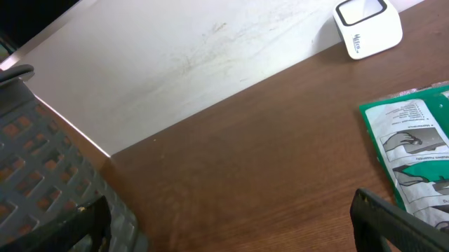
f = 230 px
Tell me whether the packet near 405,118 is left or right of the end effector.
Right, I think.
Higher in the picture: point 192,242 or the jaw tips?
In the picture, the jaw tips appear higher than point 192,242.
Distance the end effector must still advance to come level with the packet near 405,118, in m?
0.171 m or so.
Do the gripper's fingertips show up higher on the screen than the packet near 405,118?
No.
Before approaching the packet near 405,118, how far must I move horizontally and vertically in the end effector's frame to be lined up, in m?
Shift 0.212 m to the right and 0.036 m down.
